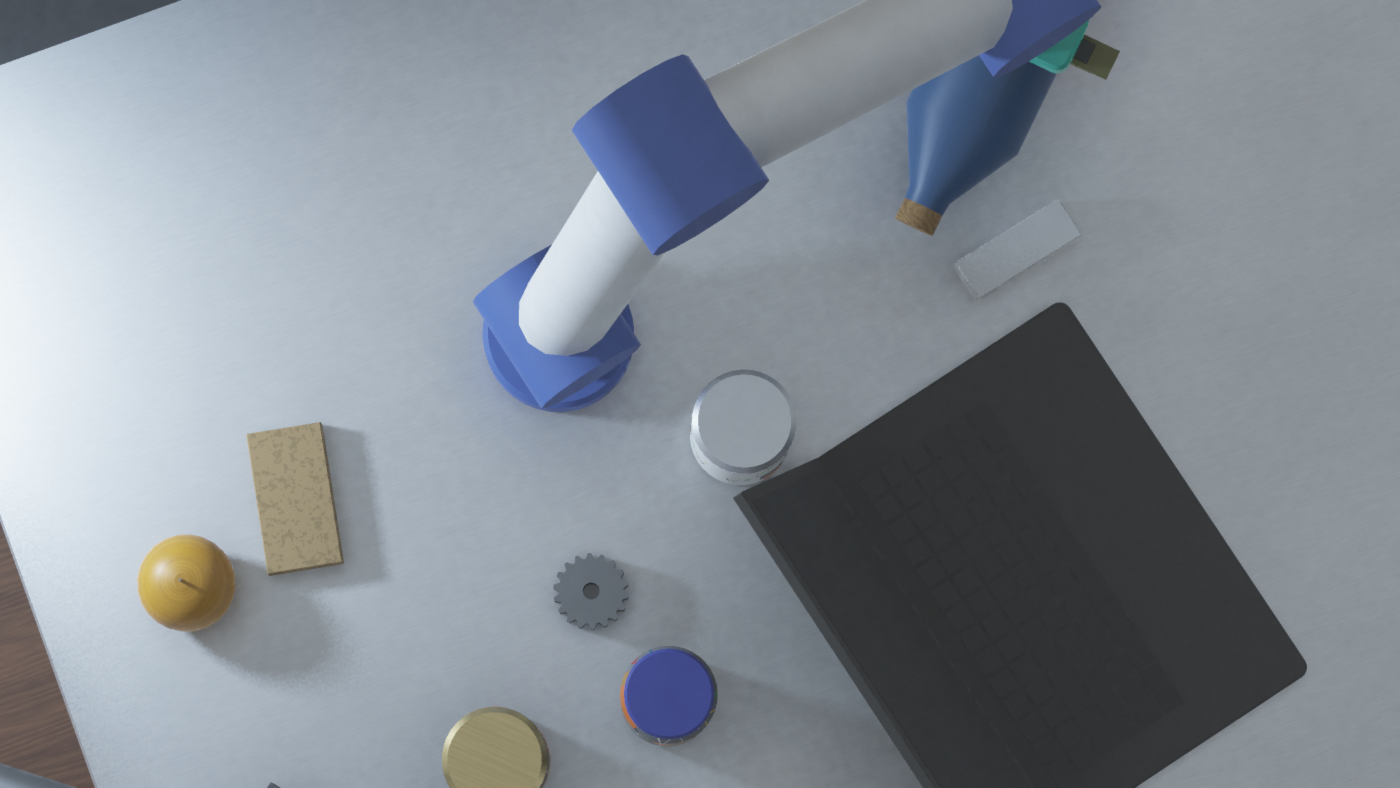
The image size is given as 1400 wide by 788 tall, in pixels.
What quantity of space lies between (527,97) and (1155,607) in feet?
1.947

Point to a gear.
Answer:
(583, 578)

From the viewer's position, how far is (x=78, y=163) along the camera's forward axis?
9.908 feet

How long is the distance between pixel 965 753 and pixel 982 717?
0.279 ft

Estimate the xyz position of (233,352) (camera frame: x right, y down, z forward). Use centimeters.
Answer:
(-34.2, -3.0, 300.8)

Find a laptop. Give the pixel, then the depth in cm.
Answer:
(1024, 576), 298.8 cm

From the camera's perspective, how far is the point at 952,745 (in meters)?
2.868

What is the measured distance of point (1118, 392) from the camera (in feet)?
9.854

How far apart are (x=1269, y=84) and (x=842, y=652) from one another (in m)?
0.574

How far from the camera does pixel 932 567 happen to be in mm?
2987

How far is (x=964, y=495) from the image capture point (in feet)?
9.819

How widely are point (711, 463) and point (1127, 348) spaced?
33.6cm

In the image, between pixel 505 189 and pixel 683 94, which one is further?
pixel 505 189

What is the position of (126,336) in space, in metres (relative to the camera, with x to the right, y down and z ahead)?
(-0.420, -0.042, 3.008)

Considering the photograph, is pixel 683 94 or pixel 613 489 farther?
pixel 613 489

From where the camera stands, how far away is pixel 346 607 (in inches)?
117.72

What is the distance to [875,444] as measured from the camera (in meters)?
2.997

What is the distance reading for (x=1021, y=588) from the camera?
298.7cm
